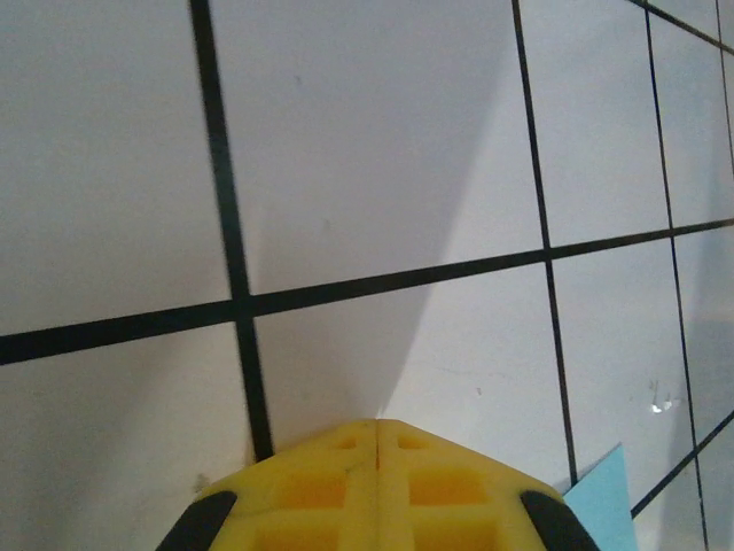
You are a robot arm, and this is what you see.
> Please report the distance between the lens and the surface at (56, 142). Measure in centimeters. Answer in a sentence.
Looking through the camera, the surface at (56, 142) is about 6.7 centimeters away.
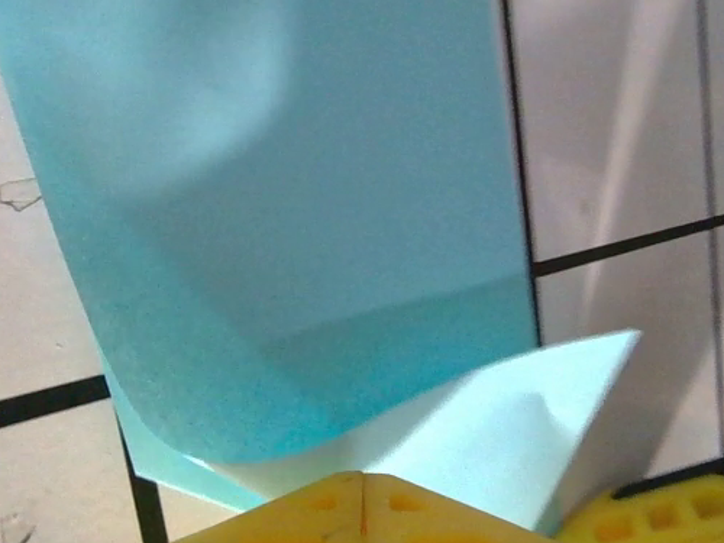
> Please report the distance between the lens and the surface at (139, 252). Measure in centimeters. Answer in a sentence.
Looking through the camera, the surface at (139, 252) is about 9.0 centimeters away.
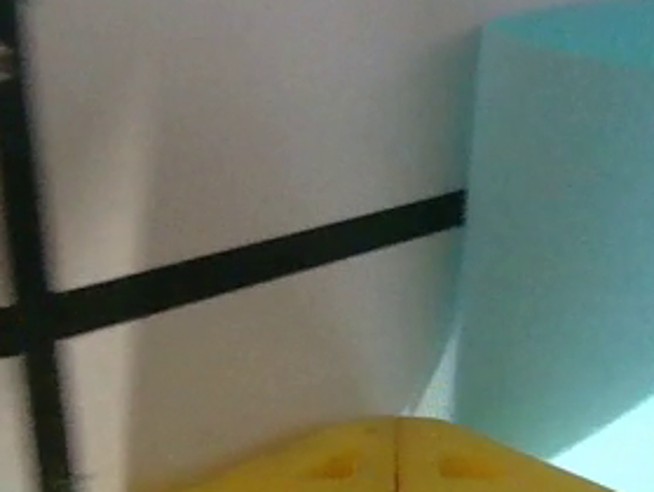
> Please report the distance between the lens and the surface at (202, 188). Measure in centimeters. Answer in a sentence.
Looking through the camera, the surface at (202, 188) is about 8.3 centimeters away.
